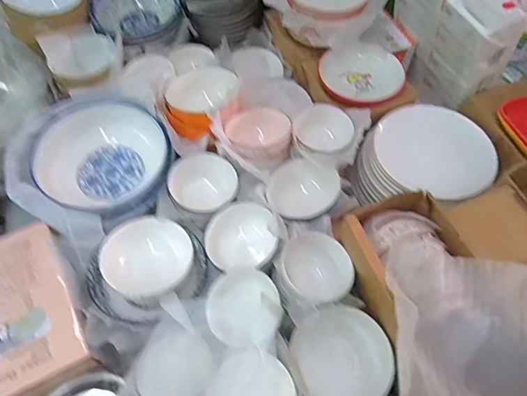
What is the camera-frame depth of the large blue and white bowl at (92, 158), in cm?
77.1
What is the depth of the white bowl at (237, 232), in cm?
68.0
